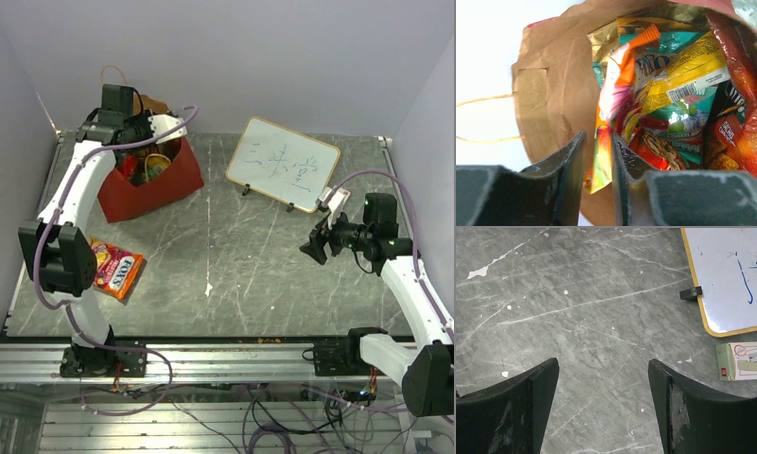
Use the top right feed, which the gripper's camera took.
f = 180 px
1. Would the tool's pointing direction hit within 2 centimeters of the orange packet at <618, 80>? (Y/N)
N
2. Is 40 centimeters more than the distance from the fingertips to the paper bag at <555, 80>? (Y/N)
Y
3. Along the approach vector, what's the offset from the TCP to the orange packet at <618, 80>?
0.020 meters
